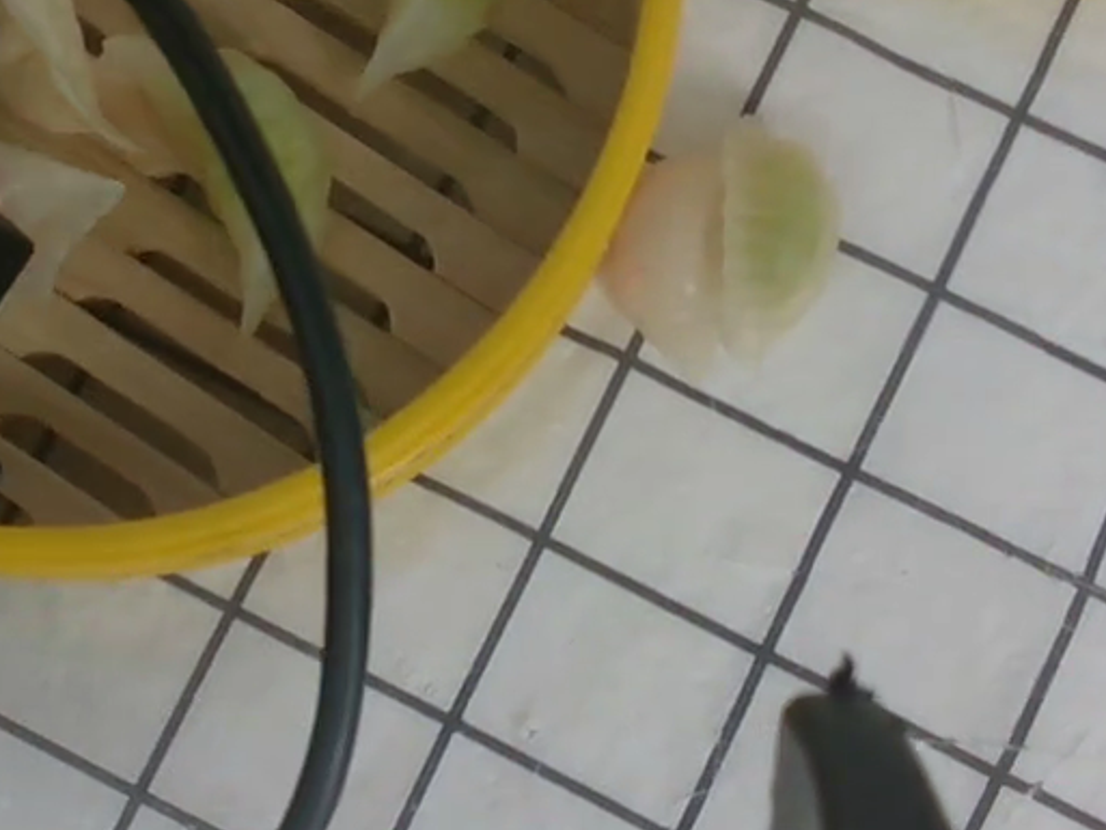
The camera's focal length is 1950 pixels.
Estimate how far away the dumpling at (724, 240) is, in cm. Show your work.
Physical span ≈ 4.7 cm
Endpoints: (647, 336), (801, 145)
Span in pixels = √((801 - 647)² + (336 - 145)²) = 245 px
Depth = focal length × physical span / span in pixels = 1950 × 4.7 / 245 = 37.4 cm
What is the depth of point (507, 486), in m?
0.383
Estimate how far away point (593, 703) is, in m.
0.375
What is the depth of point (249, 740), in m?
0.377
